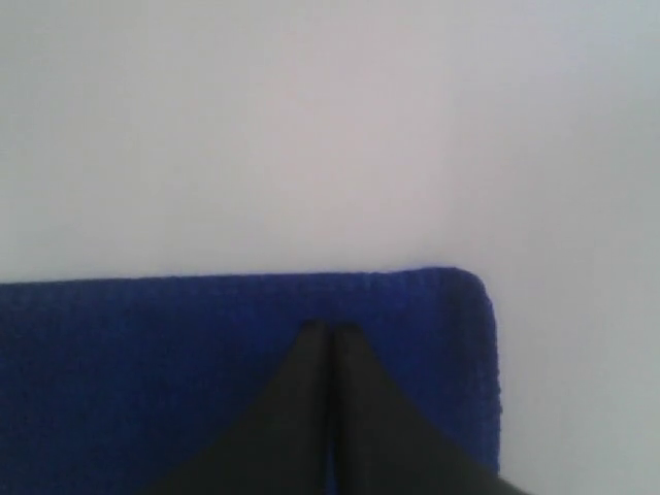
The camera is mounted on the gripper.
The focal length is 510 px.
What is the depth value of the spot at <386, 215>? The depth is 5.2 inches.
Is the separation between the towel at pixel <156, 361> and the camera under 2.5 inches? True or false? False.
I'd like the distance from the camera to the spot at <170, 404>. It's 4.8 inches away.
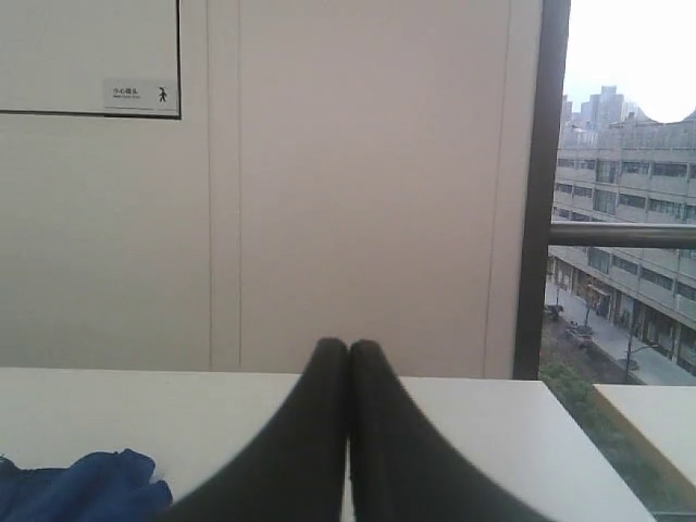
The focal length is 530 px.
What is the depth value of the pale wall at pixel <359, 163>? The depth is 32.4 inches.
Is the separation between the spot at <281, 464> and the camera under 1.6 inches? True or false? False.
I'd like the distance from the camera to the spot at <312, 109>. It's 31.8 inches away.
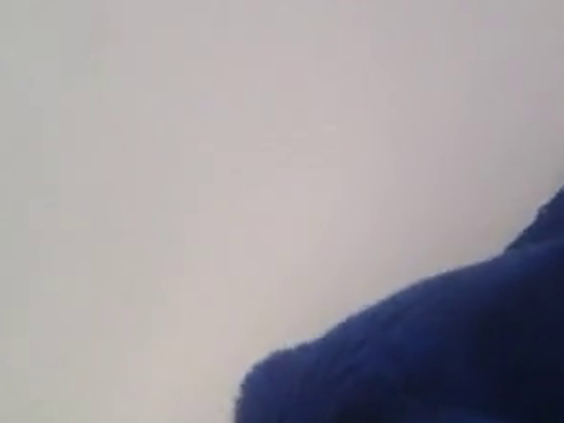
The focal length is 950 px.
What is the depth value of the spot at <80, 10>? The depth is 9.5 inches.
Is the separation between the spot at <29, 416> and the camera under 20 inches? True or false? True.
I'd like the distance from the camera to the spot at <155, 366>. It's 8.0 inches away.
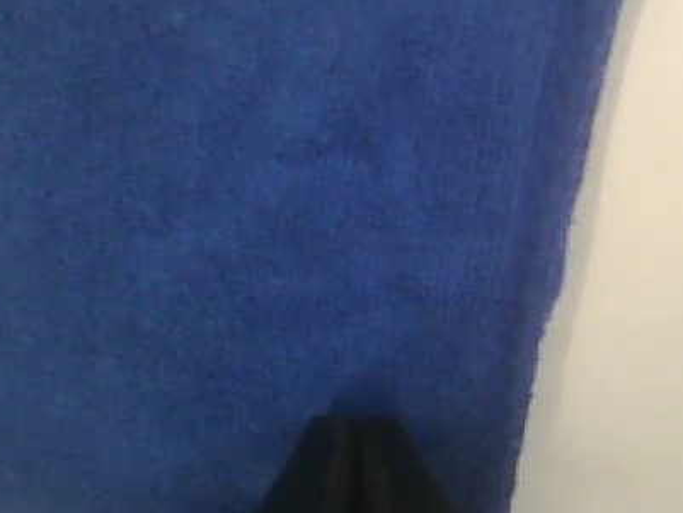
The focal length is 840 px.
What is the depth value of the towel at pixel <186, 144>? The depth is 5.2 inches.
Is the separation between the spot at <641, 454> and the camera under 4 inches? True or false? False.
I'd like the distance from the camera to the spot at <595, 142>. It's 4.6 inches away.
